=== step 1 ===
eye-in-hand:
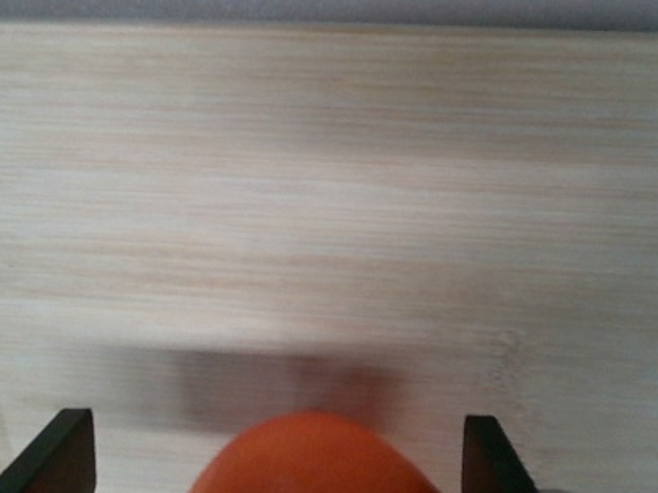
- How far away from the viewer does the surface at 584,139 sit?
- About 5.6 inches
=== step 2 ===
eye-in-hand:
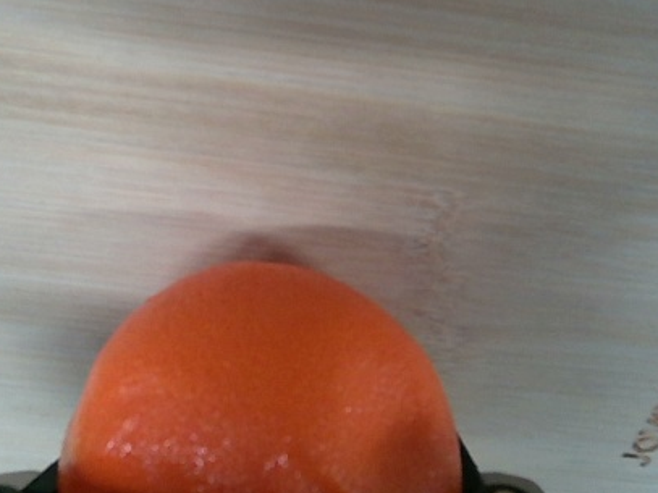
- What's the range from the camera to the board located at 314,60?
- About 4.6 inches
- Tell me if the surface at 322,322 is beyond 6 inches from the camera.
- Nope
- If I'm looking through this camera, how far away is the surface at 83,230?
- About 5.4 inches
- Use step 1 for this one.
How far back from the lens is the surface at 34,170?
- About 6.2 inches
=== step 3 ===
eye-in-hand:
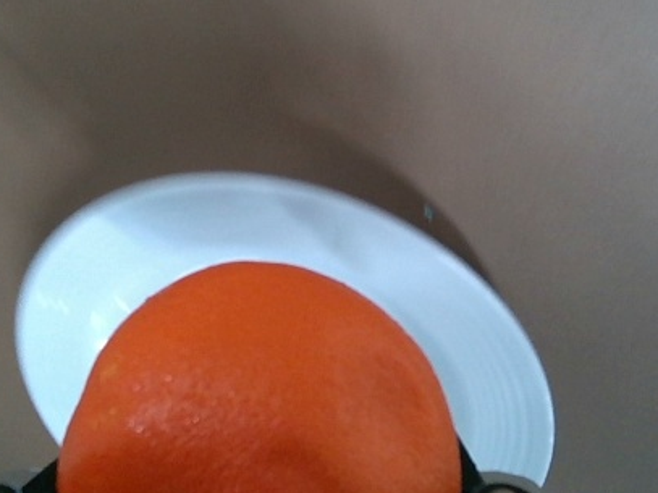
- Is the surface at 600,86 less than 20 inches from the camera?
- Yep
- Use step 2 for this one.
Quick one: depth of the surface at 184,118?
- About 4.9 inches
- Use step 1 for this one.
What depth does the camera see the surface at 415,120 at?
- About 5.7 inches
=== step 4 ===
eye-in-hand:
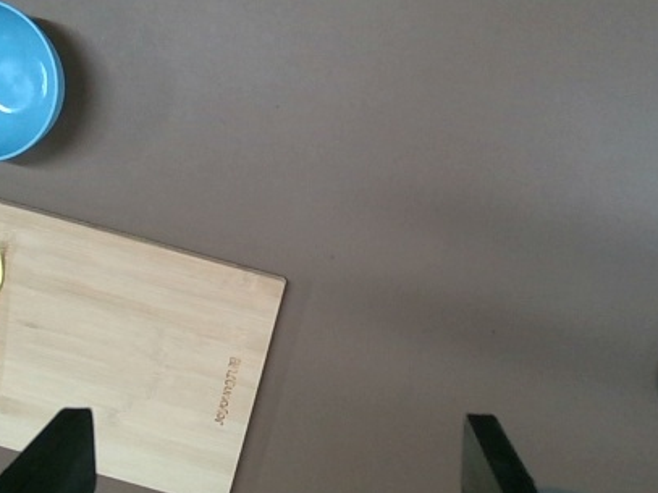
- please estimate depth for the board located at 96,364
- About 23.5 inches
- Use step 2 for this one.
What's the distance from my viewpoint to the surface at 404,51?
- About 4.6 inches
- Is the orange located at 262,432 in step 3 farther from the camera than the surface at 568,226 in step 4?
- Nope
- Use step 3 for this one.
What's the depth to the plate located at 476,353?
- About 9.3 inches
